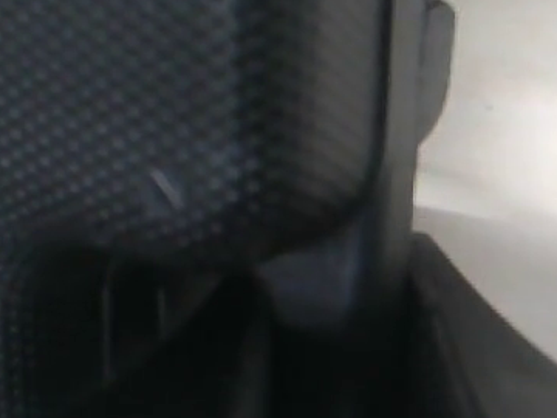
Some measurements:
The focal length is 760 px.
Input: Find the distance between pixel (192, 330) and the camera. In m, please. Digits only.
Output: 0.089
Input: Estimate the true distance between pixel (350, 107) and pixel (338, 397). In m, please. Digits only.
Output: 0.037
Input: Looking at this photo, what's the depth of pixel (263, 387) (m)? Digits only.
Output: 0.082
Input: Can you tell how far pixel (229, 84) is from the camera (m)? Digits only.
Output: 0.070
